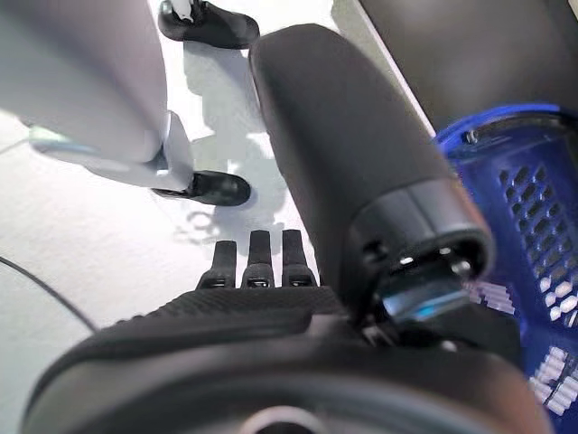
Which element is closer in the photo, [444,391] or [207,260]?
[444,391]

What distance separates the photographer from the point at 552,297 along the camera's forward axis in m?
0.418

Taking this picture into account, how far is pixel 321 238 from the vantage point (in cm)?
6.3

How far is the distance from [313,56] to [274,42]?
1.5 cm

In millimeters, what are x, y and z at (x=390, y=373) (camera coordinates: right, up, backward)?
(18, -27, -46)

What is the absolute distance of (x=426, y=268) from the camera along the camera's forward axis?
0.058 metres

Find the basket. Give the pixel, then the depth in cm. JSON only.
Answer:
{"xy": [518, 176], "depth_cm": 38.5}

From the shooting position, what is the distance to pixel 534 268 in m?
0.426

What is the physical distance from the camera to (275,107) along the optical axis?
74 millimetres

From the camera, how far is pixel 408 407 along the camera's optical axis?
42 mm

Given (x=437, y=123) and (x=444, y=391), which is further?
(x=437, y=123)

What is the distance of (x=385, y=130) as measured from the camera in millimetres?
61

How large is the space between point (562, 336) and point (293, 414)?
0.579m

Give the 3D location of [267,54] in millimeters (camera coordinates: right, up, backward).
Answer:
(-5, 45, -79)

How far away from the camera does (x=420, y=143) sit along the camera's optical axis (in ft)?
0.200

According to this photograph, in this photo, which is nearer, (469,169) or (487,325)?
(487,325)

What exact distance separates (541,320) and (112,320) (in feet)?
2.510

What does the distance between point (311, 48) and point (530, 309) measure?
0.583 metres
